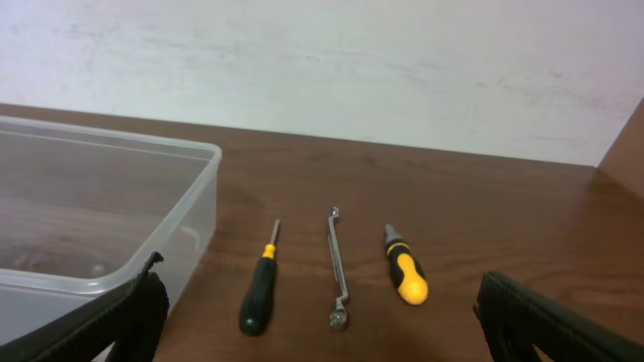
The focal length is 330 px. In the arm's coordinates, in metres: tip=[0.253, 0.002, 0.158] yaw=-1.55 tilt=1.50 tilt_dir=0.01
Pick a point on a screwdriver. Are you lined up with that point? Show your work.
Screwdriver: at (256, 311)
Spot straight below the gripper: below the picture
Error right in the picture ≈ -0.041 m
Error up in the picture ≈ 0.116 m
Picture right, in the arm's axes = (cos(yaw), sin(yaw)) = (cos(-1.55), sin(-1.55)) = (0.021, -1.000)
Picture up, in the arm's axes = (-sin(yaw), cos(yaw)) = (1.000, 0.021)
Move = error right × picture right + error up × picture up = -0.041 × (0.021, -1.000) + 0.116 × (1.000, 0.021) = (0.115, 0.043) m
New position = tip + move = (0.253, 0.002) + (0.115, 0.043) = (0.368, 0.045) m
Length of the move = √(0.115² + 0.043²) = 0.123 m
Lined up (within 0.02 m)? 0.123 ≥ 0.02, so no
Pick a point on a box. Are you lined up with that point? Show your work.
Box: at (108, 191)
Spot straight below the gripper: below the picture
Error right in the picture ≈ -0.225 m
Error up in the picture ≈ 0.240 m
Picture right, in the arm's axes = (cos(yaw), sin(yaw)) = (cos(-1.55), sin(-1.55)) = (0.021, -1.000)
Picture up, in the arm's axes = (-sin(yaw), cos(yaw)) = (1.000, 0.021)
Move = error right × picture right + error up × picture up = -0.225 × (0.021, -1.000) + 0.240 × (1.000, 0.021) = (0.235, 0.230) m
New position = tip + move = (0.253, 0.002) + (0.235, 0.230) = (0.488, 0.232) m
Length of the move = √(0.235² + 0.230²) = 0.329 m
Lined up (within 0.02 m)? 0.329 ≥ 0.02, so no
